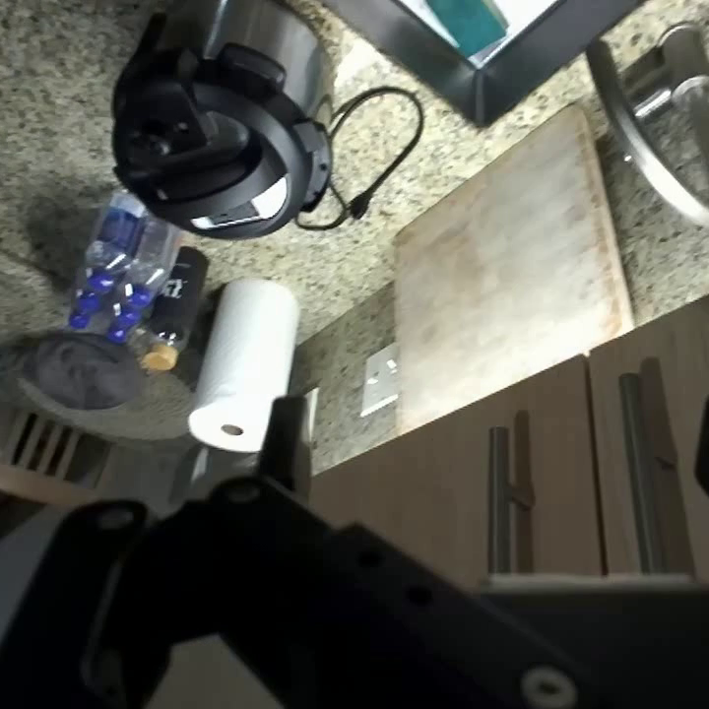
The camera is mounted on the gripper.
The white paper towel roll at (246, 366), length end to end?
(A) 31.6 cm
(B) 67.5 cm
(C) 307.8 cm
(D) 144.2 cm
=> A
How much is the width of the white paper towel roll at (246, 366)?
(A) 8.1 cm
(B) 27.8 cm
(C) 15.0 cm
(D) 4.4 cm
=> C
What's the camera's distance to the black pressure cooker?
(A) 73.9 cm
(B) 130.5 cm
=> A
